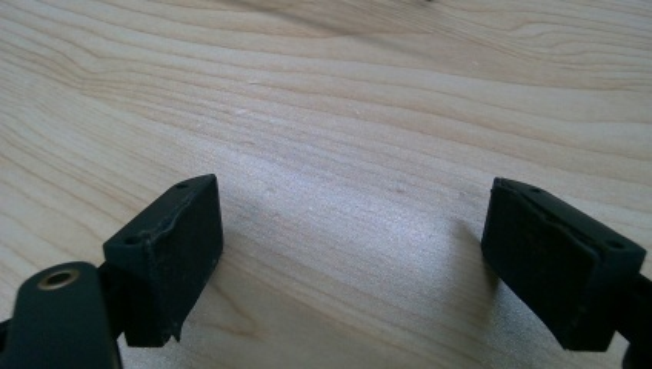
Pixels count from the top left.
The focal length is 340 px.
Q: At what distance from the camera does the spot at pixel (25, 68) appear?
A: Roughly 0.134 metres.
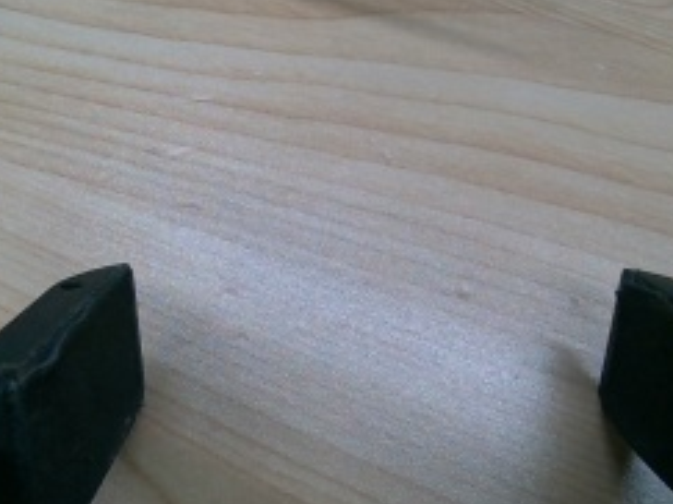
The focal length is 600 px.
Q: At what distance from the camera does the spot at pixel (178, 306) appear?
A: Roughly 0.108 metres.
